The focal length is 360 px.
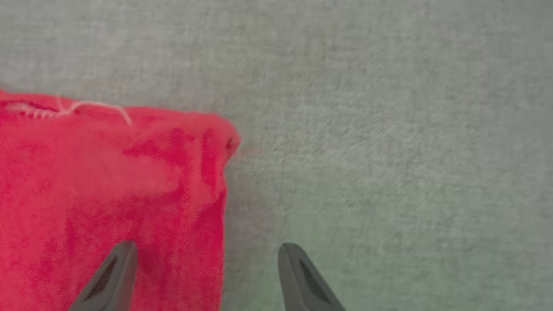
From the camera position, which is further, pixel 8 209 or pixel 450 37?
pixel 450 37

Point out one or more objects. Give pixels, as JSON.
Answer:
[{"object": "loose white thread", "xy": [73, 106]}]

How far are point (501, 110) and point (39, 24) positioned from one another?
17.8cm

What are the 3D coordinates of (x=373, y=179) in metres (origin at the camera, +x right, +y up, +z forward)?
(0.033, -0.009, 0.133)

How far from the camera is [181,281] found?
4.09 inches

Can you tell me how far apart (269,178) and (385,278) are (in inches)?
1.96

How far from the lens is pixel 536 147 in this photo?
148 millimetres

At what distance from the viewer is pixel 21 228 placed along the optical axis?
98 mm

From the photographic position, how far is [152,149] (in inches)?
4.35

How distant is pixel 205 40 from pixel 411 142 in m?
0.08

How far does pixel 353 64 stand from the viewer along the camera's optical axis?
0.15m

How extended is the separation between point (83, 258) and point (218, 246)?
4.3 centimetres

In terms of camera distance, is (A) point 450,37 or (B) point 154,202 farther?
(A) point 450,37

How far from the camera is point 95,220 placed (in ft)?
0.34

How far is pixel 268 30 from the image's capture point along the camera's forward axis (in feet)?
0.47

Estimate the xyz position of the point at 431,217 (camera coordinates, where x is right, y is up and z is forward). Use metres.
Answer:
(0.051, -0.022, 0.132)

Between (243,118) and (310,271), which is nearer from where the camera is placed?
(310,271)

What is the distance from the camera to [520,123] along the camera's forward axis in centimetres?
15.0
